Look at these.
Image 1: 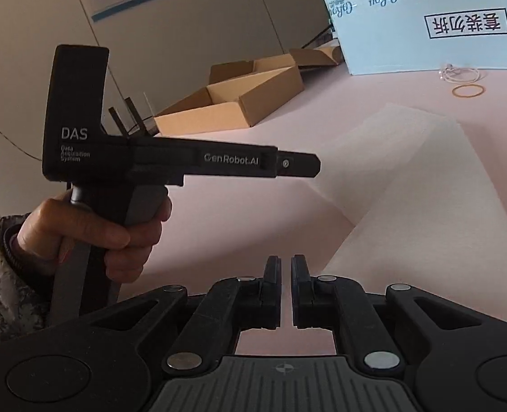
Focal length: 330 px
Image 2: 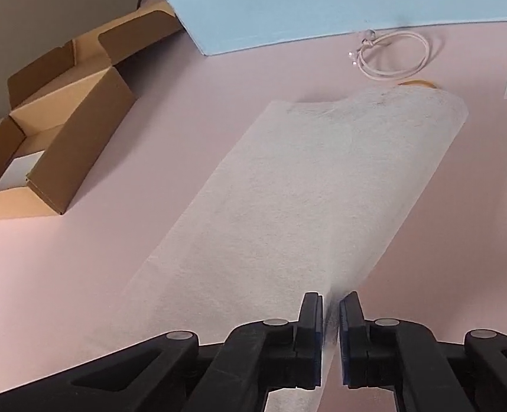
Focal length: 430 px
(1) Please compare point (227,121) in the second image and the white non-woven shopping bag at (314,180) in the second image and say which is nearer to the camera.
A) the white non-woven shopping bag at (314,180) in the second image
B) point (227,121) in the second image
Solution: A) the white non-woven shopping bag at (314,180) in the second image
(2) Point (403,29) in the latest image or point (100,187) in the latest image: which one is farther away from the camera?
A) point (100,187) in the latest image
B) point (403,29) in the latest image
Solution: A) point (100,187) in the latest image
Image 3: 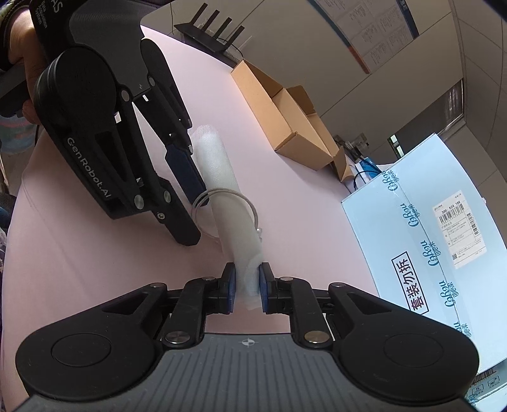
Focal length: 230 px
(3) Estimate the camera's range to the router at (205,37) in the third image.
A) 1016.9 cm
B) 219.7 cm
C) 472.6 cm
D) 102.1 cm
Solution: D) 102.1 cm
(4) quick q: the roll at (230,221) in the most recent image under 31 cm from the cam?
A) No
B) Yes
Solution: B) Yes
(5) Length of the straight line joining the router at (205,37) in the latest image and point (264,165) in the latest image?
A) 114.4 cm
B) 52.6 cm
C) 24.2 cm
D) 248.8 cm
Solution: A) 114.4 cm
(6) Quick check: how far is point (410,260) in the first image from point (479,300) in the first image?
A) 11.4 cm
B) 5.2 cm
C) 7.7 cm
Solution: B) 5.2 cm
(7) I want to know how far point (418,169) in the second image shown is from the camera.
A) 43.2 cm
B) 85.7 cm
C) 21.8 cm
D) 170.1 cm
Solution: C) 21.8 cm
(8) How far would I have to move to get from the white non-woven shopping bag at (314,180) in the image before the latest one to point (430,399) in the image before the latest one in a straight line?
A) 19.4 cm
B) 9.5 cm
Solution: A) 19.4 cm
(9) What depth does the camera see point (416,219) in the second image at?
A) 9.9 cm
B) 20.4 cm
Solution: B) 20.4 cm
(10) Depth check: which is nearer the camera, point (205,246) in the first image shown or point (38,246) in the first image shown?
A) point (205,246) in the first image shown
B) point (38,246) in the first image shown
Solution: B) point (38,246) in the first image shown
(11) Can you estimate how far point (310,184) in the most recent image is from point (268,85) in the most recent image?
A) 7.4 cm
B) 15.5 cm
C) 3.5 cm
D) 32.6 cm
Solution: D) 32.6 cm
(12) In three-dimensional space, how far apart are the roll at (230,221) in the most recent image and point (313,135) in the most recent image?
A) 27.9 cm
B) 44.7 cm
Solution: B) 44.7 cm
